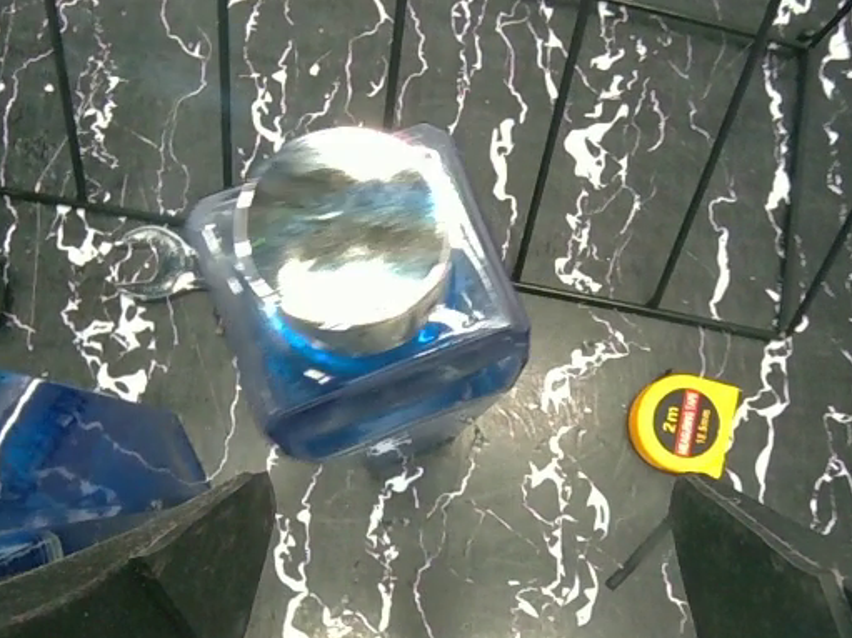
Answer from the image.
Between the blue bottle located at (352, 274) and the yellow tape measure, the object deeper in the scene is the yellow tape measure.
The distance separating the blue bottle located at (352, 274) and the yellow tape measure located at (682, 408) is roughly 33.1 centimeters.
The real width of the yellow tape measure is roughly 6.0 centimeters.
